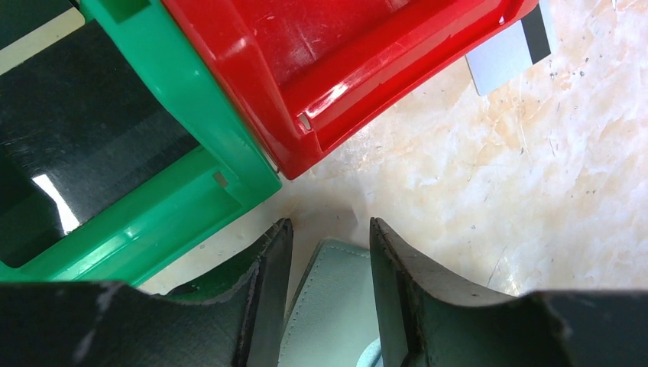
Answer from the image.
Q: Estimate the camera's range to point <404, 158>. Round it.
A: about 16 centimeters
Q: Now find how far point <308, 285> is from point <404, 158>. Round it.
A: about 8 centimeters
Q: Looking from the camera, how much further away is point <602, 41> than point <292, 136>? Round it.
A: about 9 centimeters
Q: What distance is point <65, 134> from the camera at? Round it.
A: about 12 centimeters
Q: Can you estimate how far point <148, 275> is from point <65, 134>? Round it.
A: about 6 centimeters
